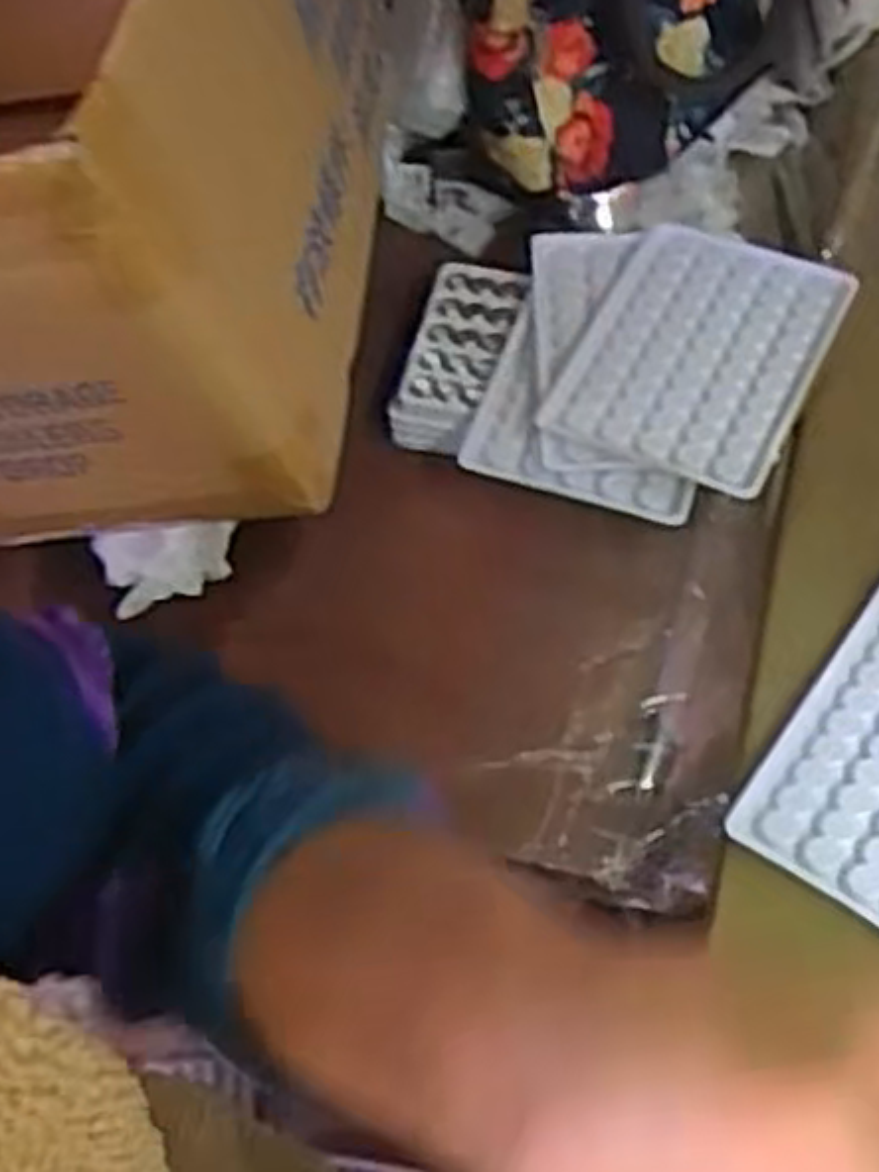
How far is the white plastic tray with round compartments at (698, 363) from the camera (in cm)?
56.9
